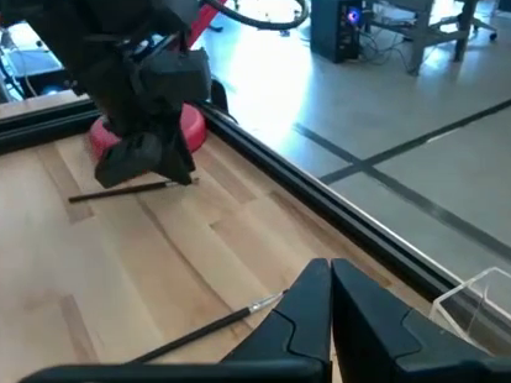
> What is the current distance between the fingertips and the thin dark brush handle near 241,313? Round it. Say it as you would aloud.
Twenty-two centimetres.
